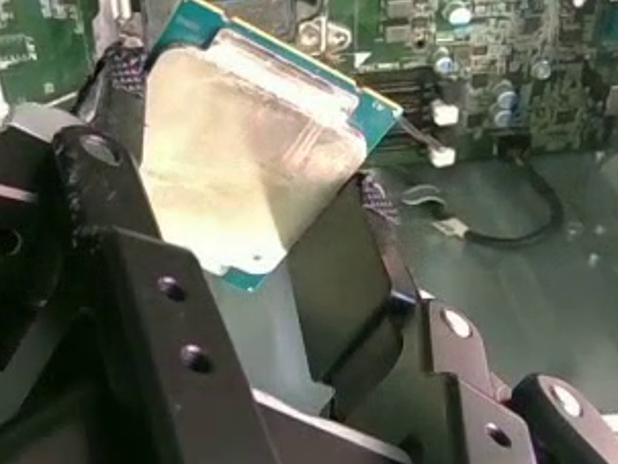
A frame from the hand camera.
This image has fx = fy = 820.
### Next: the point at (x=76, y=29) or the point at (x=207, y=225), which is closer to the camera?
point at (x=207, y=225)

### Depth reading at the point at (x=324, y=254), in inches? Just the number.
5.9

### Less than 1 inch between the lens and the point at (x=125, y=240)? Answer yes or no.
no

